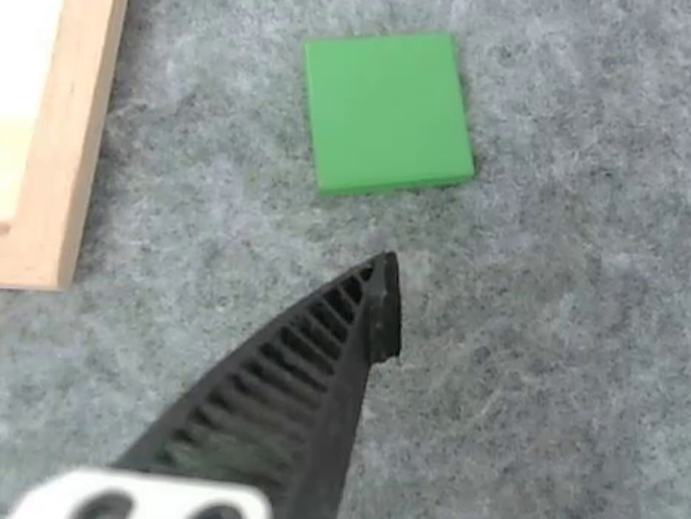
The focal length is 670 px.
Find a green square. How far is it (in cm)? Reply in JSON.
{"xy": [390, 110], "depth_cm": 15.6}
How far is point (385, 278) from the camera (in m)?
0.116
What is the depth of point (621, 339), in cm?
16.0
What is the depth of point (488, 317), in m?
0.156
